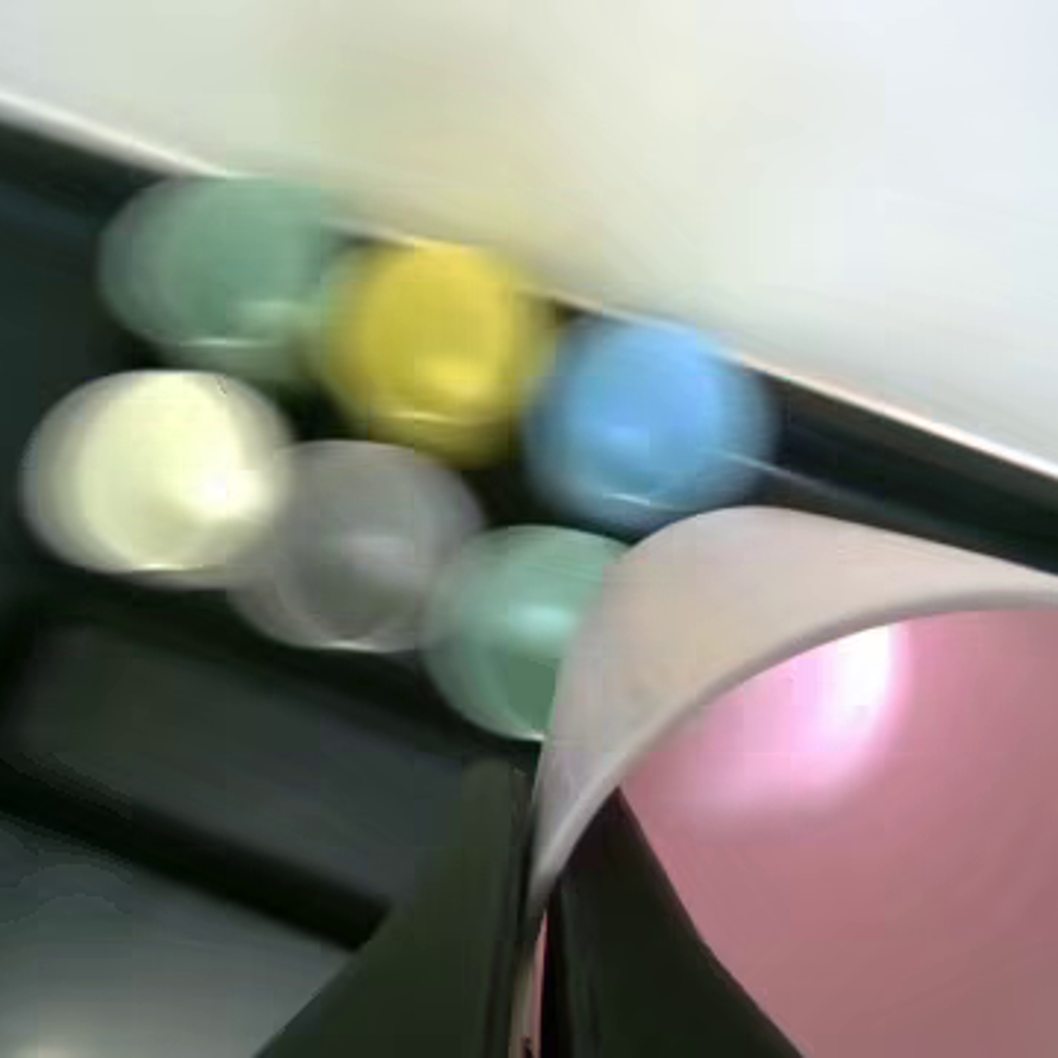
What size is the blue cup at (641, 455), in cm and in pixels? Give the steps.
True span ≈ 8.8 cm
Endpoints: (617, 529), (685, 326)
Span in the image = √((685 - 617)² + (529 - 326)²) = 214 px
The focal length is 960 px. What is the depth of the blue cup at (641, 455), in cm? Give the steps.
Distance from the camera = focal length · true span / span in the image = 960 · 8.8 / 214 = 39.5 cm
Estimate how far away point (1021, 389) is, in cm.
39.3
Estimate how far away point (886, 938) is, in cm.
13.5
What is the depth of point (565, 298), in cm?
42.5
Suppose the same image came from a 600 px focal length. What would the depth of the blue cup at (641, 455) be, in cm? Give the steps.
Distance from the camera = focal length · true span / span in the image = 600 · 8.8 / 214 = 24.7 cm
